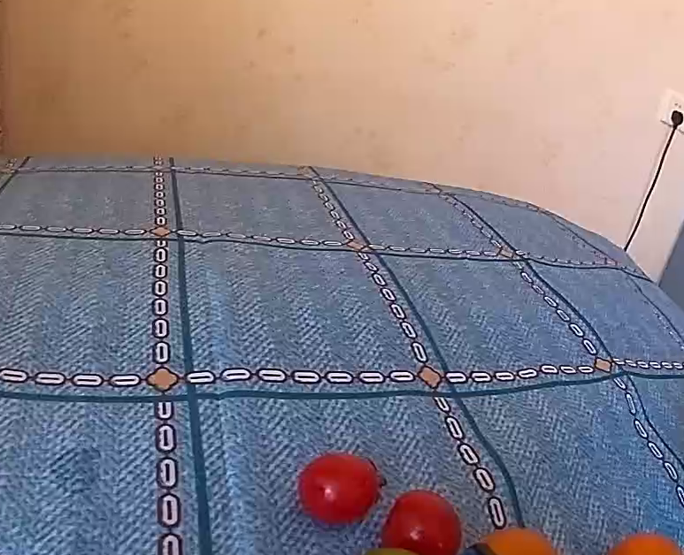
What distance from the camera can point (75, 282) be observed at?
0.256 metres

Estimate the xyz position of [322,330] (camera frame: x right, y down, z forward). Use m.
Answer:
(-0.010, 0.026, 0.271)

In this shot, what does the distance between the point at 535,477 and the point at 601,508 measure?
3.9cm

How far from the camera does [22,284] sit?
0.794 ft

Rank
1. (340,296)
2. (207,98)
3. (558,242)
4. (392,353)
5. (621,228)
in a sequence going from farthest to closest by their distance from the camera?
1. (621,228)
2. (207,98)
3. (558,242)
4. (340,296)
5. (392,353)

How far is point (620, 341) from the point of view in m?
0.341

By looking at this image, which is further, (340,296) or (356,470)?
(340,296)

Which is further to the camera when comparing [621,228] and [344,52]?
[621,228]

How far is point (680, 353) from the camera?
363 millimetres

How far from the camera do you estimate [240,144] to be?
1.052 m

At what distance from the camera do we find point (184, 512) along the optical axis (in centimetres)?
16.5

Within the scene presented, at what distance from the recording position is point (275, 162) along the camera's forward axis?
42.74 inches

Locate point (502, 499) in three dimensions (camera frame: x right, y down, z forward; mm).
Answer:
(69, 87, 205)

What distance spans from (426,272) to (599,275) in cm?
17.8

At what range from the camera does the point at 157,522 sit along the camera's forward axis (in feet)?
0.519

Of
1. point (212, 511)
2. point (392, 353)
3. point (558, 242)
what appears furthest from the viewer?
point (558, 242)

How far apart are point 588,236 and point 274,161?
703mm

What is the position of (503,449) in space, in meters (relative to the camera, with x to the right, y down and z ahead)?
(0.075, 0.073, 0.230)

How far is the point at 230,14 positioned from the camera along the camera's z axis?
36.34 inches

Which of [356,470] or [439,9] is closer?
[356,470]

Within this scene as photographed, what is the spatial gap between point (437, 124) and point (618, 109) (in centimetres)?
49.6

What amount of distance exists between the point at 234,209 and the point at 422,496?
0.259 meters

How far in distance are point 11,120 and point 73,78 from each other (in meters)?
0.152
